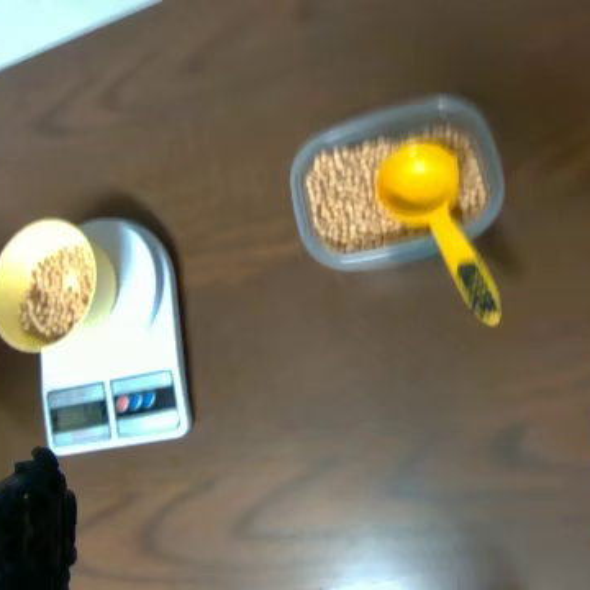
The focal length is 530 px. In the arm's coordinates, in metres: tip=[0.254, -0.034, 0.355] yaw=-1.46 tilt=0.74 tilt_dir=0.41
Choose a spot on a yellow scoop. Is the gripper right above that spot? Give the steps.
Yellow scoop: pixel (420, 169)
Going straight down, the gripper lands at: (429, 450)
Error right in the picture ≈ 0.007 m
Error up in the picture ≈ 0.213 m
Picture right, in the arm's axes = (cos(yaw), sin(yaw)) = (cos(-1.46), sin(-1.46)) = (0.111, -0.994)
Picture up, in the arm's axes = (-sin(yaw), cos(yaw)) = (0.994, 0.111)
Move = error right * picture right + error up * picture up = 0.007 * (0.111, -0.994) + 0.213 * (0.994, 0.111) = (0.212, 0.017) m
Target = tip + move = (0.254, -0.034) + (0.212, 0.017) = (0.466, -0.017) m
Distance to move = sqrt(0.212^2 + 0.017^2) = 0.213 m
Lined up (within 0.02 m)? 0.213 >= 0.02, so no
